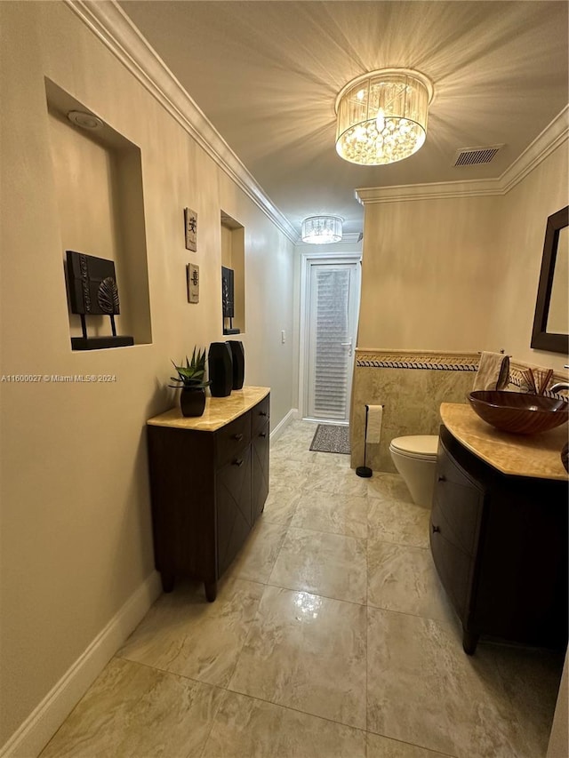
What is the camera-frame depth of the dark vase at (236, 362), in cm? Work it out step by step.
Edges: (234, 339), (240, 389)
Physical size parallel to the image plane ≈ 32.0 cm
Size in pixels = √((240 - 234)² + (389 - 339)²) = 50 px
Focal length ≈ 320 px
Distance from the camera = focal length · physical size / size in pixels = 320 · 32.0 / 50 = 204.8 cm
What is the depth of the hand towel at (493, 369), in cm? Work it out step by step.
Edges: (491, 352), (491, 390)
Physical size parallel to the image plane ≈ 24.0 cm
Size in pixels = 390 - 352 = 38 px
Distance from the camera = focal length · physical size / size in pixels = 320 · 24.0 / 38 = 202.1 cm
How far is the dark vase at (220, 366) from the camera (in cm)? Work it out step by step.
Edges: (220, 341), (220, 398)
Physical size parallel to the image plane ≈ 32.8 cm
Size in pixels = 398 - 341 = 57 px
Distance from the camera = focal length · physical size / size in pixels = 320 · 32.8 / 57 = 184.1 cm
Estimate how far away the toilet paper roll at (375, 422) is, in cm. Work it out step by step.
Edges: (374, 404), (374, 444)
Physical size parallel to the image plane ≈ 34.1 cm
Size in pixels = 444 - 404 = 40 px
Distance from the camera = focal length · physical size / size in pixels = 320 · 34.1 / 40 = 272.8 cm
